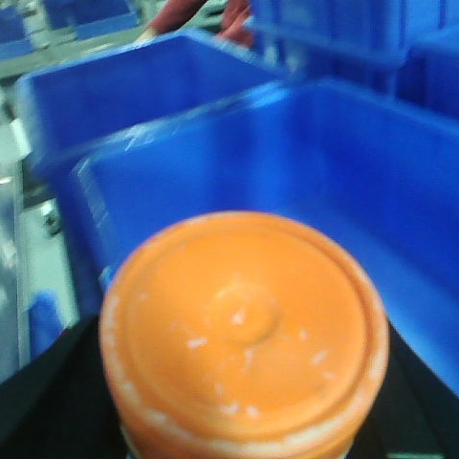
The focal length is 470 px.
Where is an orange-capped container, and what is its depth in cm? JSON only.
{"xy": [245, 334], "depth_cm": 8.1}
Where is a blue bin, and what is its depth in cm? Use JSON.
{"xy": [432, 200], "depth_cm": 47.7}
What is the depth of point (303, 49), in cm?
81.6
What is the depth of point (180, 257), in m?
0.09
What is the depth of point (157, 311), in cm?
8.5
